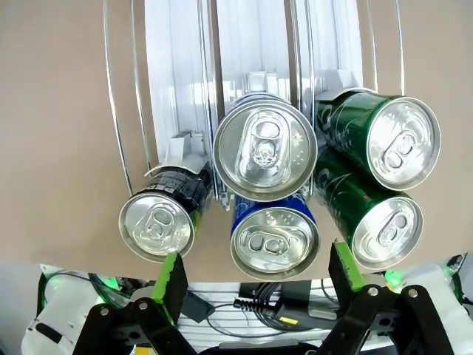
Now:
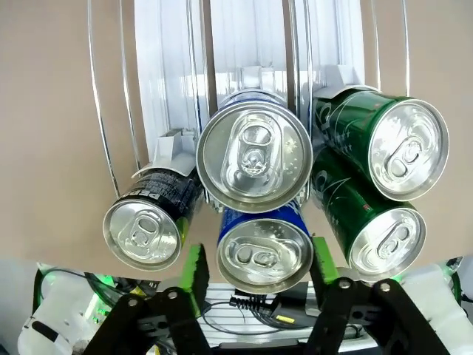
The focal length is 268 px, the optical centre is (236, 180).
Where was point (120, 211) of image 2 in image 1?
[136, 205]
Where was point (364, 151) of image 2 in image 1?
[363, 145]
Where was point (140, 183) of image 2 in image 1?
[155, 179]
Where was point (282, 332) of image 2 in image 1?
[286, 334]
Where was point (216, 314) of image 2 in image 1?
[219, 317]
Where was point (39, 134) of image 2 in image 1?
[49, 136]
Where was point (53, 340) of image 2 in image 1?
[57, 342]
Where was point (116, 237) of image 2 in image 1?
[131, 231]
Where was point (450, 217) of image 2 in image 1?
[448, 216]
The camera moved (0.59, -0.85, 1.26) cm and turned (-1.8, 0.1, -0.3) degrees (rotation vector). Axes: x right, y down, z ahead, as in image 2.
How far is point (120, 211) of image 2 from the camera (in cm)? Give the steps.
In image 1: (136, 205)
Lens distortion: too large to triangulate
Estimated depth ≈ 15.1 cm
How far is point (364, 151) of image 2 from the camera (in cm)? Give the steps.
In image 1: (363, 145)
Lens distortion: too large to triangulate
Estimated depth ≈ 11.5 cm
